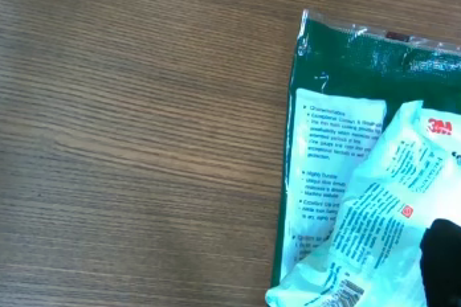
the green packet separation from fingertips: 188 mm
